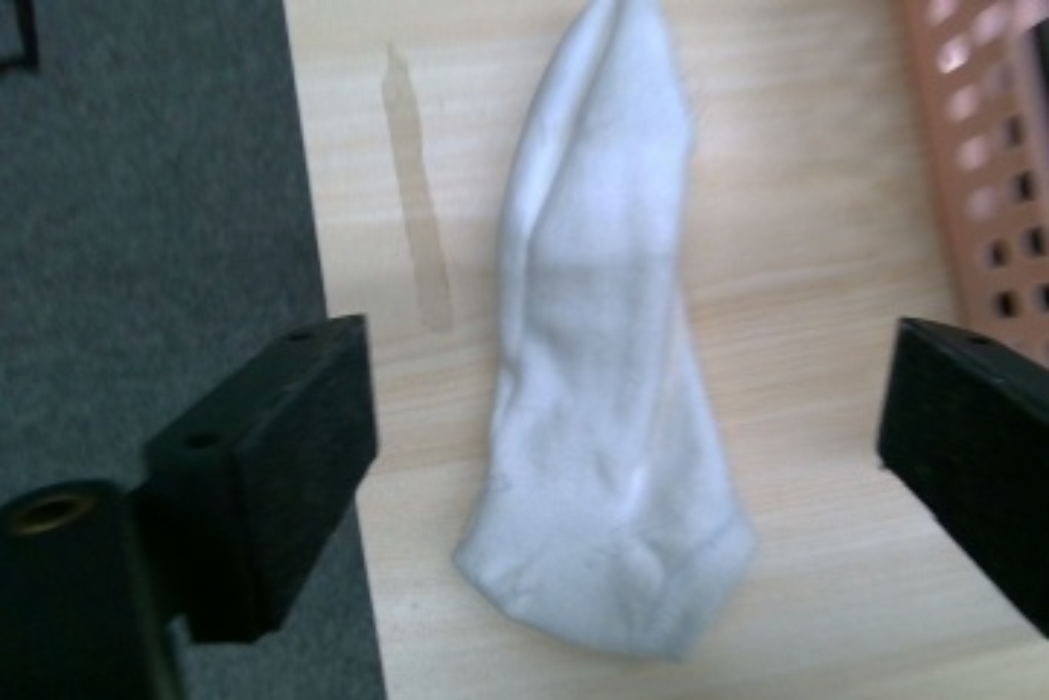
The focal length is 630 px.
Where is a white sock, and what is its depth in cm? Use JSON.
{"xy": [604, 552], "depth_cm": 18.8}
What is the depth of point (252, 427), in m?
0.069
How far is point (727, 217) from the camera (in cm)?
20.1
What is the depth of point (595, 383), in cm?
18.4
